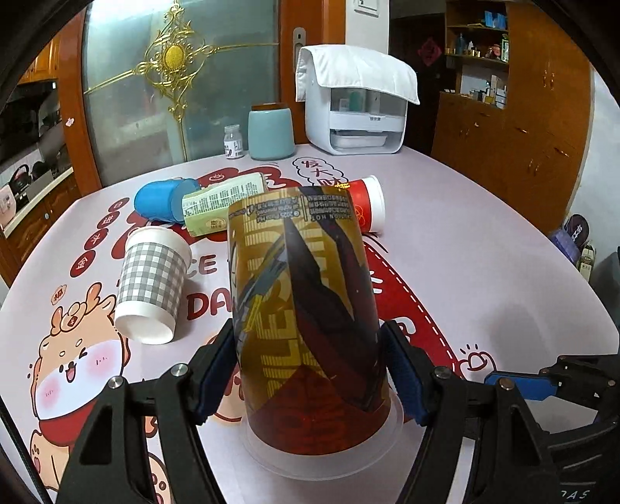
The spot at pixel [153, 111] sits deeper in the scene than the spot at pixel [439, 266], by twenty-two centimetres.
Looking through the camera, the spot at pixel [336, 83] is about forty centimetres away.
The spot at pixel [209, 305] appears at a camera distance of twenty-one centimetres.
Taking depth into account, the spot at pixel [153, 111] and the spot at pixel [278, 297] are seventy-four centimetres apart.
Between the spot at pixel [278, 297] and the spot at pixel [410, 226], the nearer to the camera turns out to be the spot at pixel [278, 297].
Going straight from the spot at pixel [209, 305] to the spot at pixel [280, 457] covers fifteen centimetres.
